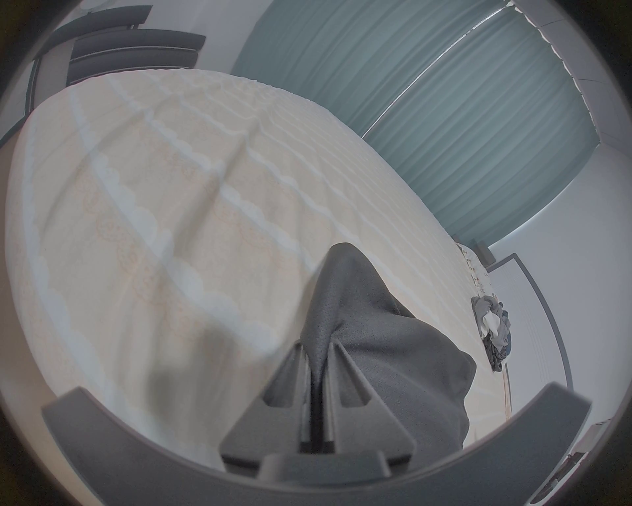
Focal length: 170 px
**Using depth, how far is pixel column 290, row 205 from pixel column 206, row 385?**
They're about 15.4 cm apart.

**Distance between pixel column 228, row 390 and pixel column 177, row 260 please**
Roughly 7.5 cm in a straight line.

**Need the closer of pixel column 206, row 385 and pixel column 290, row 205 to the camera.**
It looks like pixel column 206, row 385 is nearer.

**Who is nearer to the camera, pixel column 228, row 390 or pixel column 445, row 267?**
The nearer one is pixel column 228, row 390.

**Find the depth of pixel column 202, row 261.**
Its depth is about 9.0 cm.

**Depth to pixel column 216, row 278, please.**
Looks like 9.1 cm.

